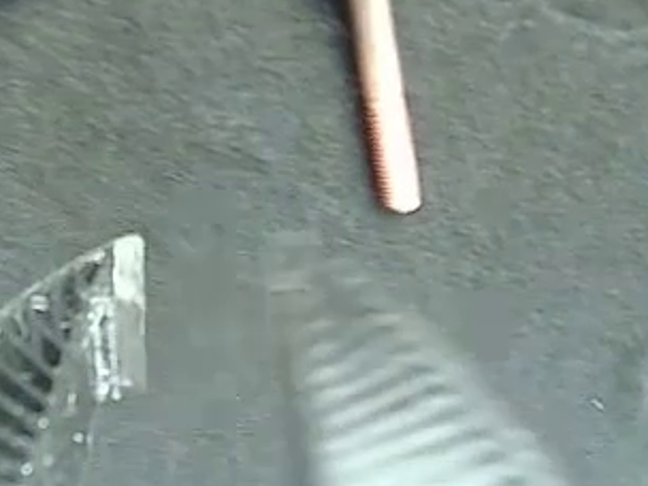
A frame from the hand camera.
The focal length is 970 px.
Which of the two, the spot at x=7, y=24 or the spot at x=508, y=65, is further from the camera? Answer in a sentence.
The farther one is the spot at x=508, y=65.
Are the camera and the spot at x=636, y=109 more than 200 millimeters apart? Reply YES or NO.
YES.
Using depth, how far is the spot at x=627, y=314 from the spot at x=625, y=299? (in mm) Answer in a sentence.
They're about 4 millimeters apart.
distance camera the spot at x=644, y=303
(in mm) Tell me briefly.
Around 269 millimeters.
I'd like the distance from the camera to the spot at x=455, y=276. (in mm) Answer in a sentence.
The spot at x=455, y=276 sits about 248 millimeters away.
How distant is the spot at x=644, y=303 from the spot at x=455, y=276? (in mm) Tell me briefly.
Just about 56 millimeters.
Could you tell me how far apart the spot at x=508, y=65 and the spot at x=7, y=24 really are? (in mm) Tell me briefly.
Around 117 millimeters.
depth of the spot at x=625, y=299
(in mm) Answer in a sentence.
I'd say 267 millimeters.
